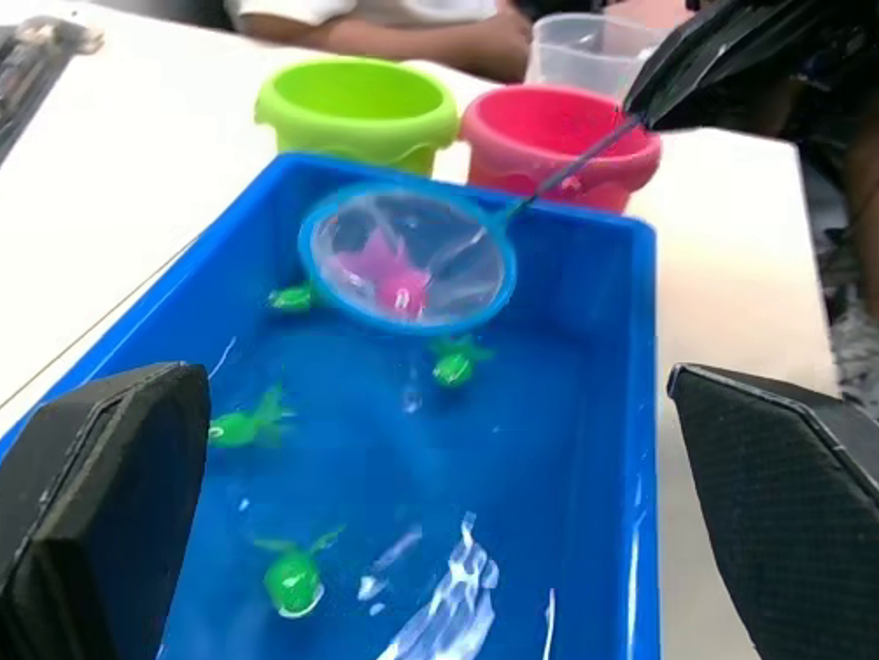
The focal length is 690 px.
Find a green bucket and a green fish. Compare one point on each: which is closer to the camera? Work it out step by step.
Green bucket: pixel (372, 126), depth ≈ 35.8 cm
Green fish: pixel (237, 429), depth ≈ 29.1 cm
Compare the depths: 29.1 < 35.8
Closer: green fish
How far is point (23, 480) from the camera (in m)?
0.062
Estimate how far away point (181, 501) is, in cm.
8.3
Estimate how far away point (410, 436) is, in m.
0.300
